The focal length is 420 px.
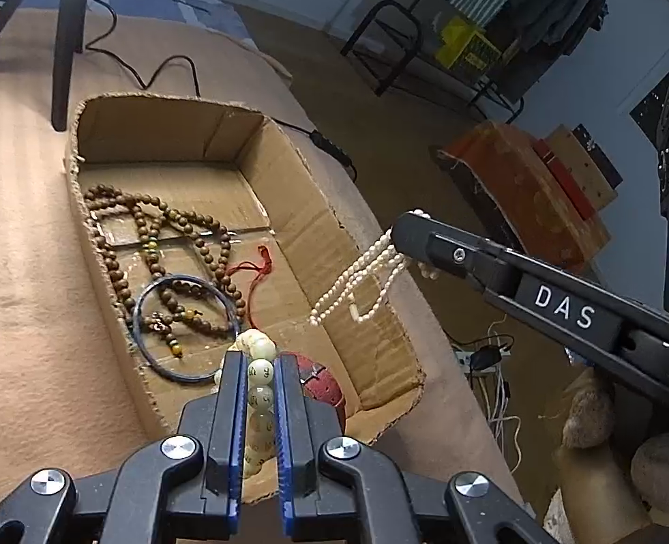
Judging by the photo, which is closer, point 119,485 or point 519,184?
point 119,485

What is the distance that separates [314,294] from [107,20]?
421 mm

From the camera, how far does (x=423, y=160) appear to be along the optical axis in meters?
1.624

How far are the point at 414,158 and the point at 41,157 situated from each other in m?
1.475

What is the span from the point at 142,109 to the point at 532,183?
1.498m

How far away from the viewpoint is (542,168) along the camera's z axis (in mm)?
1590

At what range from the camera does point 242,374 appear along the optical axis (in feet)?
0.340

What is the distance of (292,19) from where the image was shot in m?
1.812

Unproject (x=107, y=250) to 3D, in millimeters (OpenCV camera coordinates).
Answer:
(-141, -13, 235)

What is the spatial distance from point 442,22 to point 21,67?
2.253m

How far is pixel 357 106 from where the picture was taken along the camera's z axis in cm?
154.6

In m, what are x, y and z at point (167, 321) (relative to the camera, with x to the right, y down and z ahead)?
(-0.100, 0.031, 0.239)

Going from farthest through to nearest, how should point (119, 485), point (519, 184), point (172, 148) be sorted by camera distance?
point (519, 184) → point (172, 148) → point (119, 485)

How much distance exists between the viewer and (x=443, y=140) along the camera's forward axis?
1.935m

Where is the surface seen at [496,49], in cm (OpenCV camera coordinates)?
(94.8, -119.0, 196.8)

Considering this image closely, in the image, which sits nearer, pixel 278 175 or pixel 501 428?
pixel 278 175

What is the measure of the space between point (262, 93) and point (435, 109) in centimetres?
195.6

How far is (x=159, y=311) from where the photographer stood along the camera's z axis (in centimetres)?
24.6

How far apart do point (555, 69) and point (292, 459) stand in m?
3.170

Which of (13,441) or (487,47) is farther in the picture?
(487,47)

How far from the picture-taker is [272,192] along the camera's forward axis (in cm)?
34.5

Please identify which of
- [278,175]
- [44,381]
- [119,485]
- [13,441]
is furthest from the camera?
[278,175]

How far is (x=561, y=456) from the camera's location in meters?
0.141
